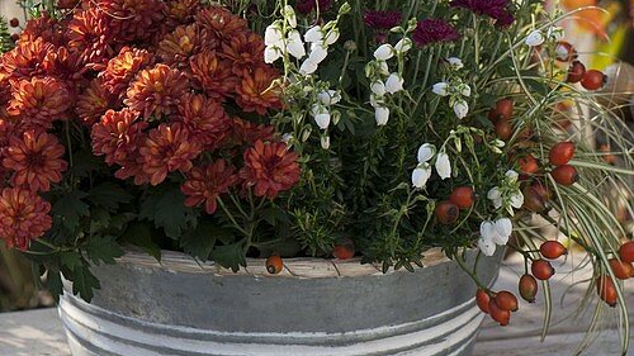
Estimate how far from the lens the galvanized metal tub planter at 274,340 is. ~181 cm
